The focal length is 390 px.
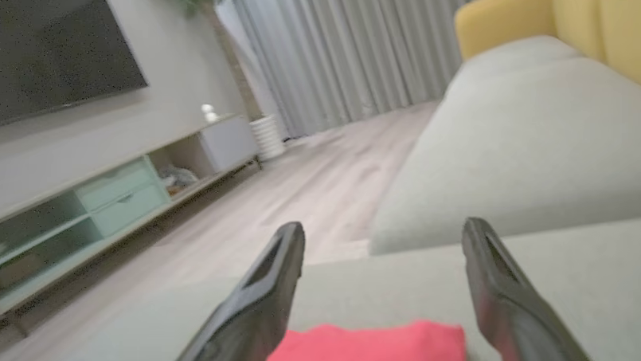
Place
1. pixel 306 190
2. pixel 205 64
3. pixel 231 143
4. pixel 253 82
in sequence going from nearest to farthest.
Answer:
pixel 306 190 < pixel 231 143 < pixel 205 64 < pixel 253 82

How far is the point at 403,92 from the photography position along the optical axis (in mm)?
3686

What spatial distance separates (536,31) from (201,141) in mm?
2291

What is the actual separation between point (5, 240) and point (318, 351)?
7.463 ft

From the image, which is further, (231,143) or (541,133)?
(231,143)

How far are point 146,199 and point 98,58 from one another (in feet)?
3.102

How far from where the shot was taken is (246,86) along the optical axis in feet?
11.628

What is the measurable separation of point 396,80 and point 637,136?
3269 mm

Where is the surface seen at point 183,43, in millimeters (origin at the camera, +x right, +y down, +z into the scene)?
(-1074, -1087, 3368)

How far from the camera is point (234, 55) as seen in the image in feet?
11.463

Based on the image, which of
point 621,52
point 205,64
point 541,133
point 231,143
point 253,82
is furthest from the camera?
point 253,82

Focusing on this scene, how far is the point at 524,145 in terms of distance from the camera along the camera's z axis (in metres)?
0.636

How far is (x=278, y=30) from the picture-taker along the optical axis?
394.7 cm

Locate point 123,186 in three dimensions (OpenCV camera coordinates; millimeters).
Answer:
(-1055, 39, 2297)

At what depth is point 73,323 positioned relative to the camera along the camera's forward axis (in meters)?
1.722

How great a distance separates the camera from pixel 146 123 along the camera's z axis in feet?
9.586

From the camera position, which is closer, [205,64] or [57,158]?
[57,158]

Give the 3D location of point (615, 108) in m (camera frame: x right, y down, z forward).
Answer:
(0.543, -0.135, 0.656)

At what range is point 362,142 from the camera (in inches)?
113.84

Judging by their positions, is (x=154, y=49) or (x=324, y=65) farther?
(x=324, y=65)

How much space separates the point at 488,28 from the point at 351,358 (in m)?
2.693

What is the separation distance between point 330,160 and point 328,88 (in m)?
1.448

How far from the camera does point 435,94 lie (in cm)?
357.3
